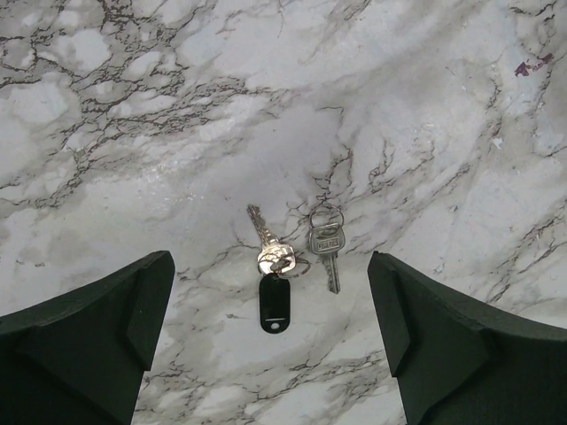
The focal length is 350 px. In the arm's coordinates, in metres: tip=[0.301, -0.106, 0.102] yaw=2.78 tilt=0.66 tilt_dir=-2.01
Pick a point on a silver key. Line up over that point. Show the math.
Silver key: at (276, 257)
Spot straight below the gripper: (267, 217)
Offset right in the image ~ 0.006 m
Offset up in the image ~ -0.029 m
Image right, in the arm's axes = (cos(yaw), sin(yaw)) = (cos(2.78), sin(2.78)) = (-0.935, 0.354)
Image up, in the arm's axes = (-sin(yaw), cos(yaw)) = (-0.354, -0.935)
Move = offset right * image right + offset up * image up = 0.006 * (-0.935, 0.354) + (-0.029) * (-0.354, -0.935) = (0.005, 0.029) m
Target = tip + move = (0.301, -0.106) + (0.005, 0.029) = (0.306, -0.077) m
Distance to move = sqrt(0.005**2 + 0.029**2) = 0.029 m
Already lined up (within 0.02 m)? 0.029 >= 0.02, so no
